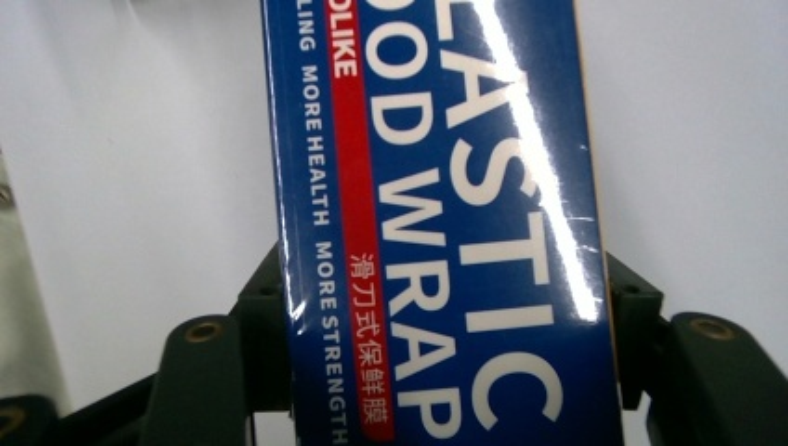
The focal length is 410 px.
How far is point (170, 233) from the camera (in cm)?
20.2
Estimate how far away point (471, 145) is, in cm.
6.9
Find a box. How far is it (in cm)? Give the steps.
Location: (446, 292)
Edge pixels: (282, 235), (595, 210)
Size in pixels = sqrt((595 - 282)**2 + (235 - 210)**2) = 314 px
Actual size ~ 5.4 cm
Distance = focal length * actual size / size in pixels = 410 * 5.4 / 314 = 7.1 cm
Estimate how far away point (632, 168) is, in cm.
20.3
